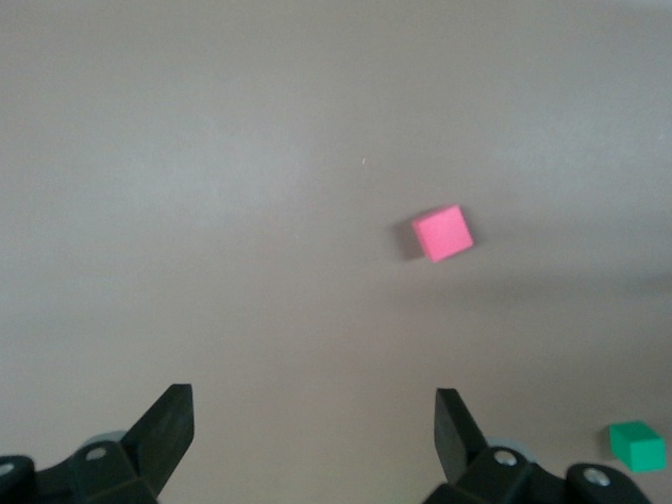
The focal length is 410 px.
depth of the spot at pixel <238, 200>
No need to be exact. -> 25 inches.
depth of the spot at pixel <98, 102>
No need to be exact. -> 24 inches.
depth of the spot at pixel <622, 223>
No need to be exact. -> 24 inches.
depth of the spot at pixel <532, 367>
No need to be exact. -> 25 inches.
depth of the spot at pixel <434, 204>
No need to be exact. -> 24 inches.
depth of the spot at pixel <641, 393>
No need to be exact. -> 25 inches.
